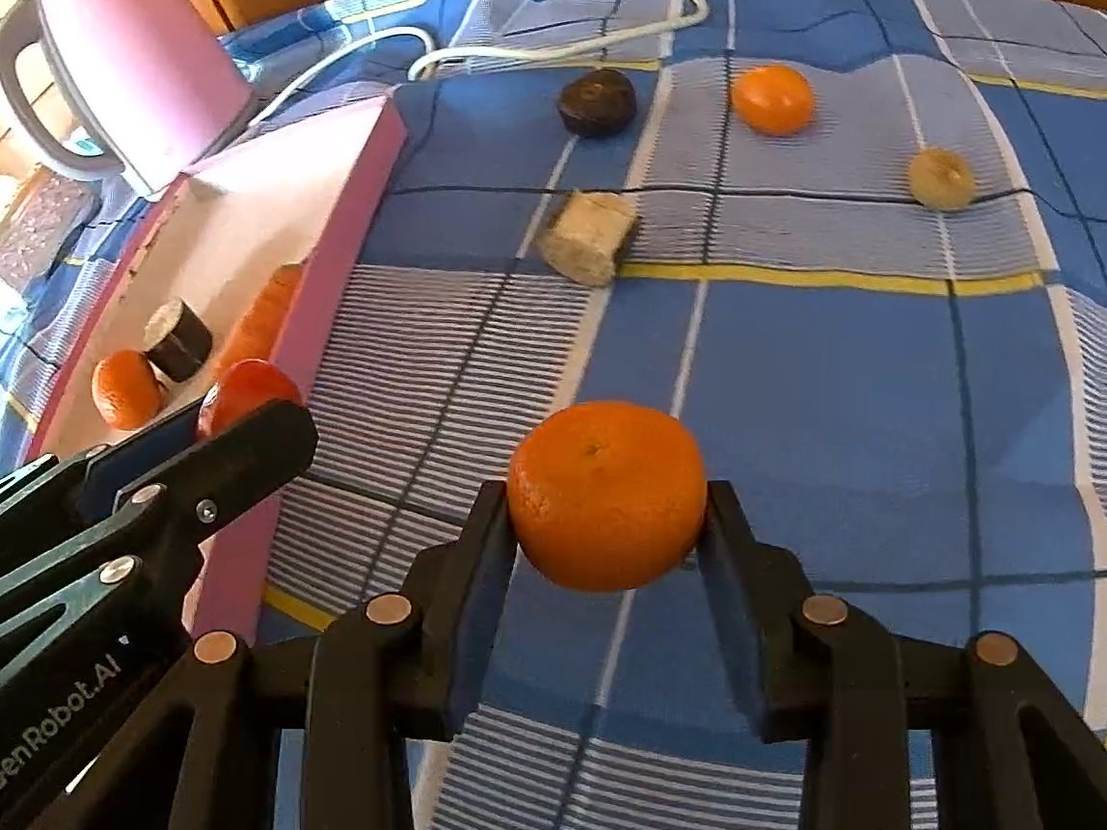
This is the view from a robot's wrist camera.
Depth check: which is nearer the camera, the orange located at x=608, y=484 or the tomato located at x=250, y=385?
the orange
